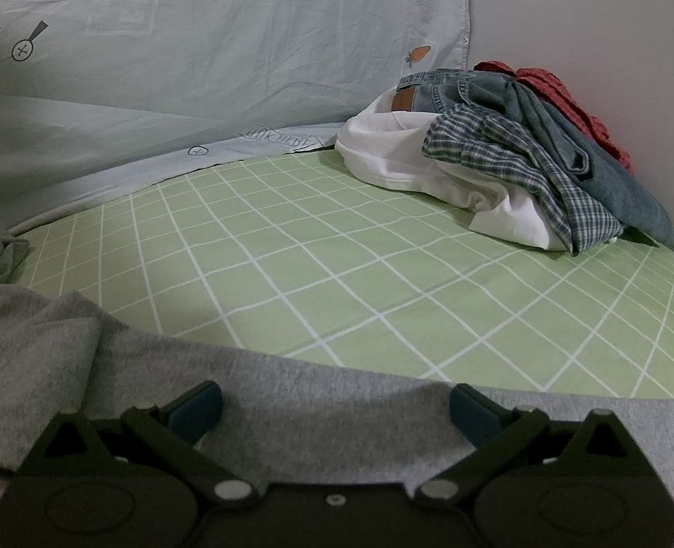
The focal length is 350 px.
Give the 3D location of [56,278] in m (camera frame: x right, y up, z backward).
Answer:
(-0.234, 0.001, -0.226)

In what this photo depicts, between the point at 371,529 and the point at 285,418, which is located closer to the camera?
the point at 371,529

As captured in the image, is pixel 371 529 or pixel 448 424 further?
pixel 448 424

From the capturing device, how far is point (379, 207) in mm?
326

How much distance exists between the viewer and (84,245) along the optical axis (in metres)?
0.272

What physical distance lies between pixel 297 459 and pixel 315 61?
495 millimetres

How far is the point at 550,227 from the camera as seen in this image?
0.808ft

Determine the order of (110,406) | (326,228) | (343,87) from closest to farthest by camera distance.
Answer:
(110,406) < (326,228) < (343,87)

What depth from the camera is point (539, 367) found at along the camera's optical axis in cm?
16.1

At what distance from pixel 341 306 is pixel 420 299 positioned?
0.048 metres

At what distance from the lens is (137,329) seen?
17.7 cm

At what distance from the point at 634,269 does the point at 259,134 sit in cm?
49.8

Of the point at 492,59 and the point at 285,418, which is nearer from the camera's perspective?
the point at 285,418

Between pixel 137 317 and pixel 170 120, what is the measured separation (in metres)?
0.305

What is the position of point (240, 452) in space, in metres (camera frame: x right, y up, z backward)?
(-0.036, -0.065, -0.115)

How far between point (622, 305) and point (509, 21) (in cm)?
54.7

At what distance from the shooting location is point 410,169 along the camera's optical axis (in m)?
0.351

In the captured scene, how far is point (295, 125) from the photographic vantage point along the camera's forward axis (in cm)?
50.3

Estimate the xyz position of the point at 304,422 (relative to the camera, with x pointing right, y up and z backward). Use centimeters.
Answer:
(-1.4, -6.0, -13.5)

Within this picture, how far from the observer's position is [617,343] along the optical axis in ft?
0.563

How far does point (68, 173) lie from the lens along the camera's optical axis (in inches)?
12.93

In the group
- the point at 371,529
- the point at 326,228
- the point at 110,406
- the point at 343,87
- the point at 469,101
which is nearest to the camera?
the point at 371,529

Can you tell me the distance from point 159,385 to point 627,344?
0.899ft
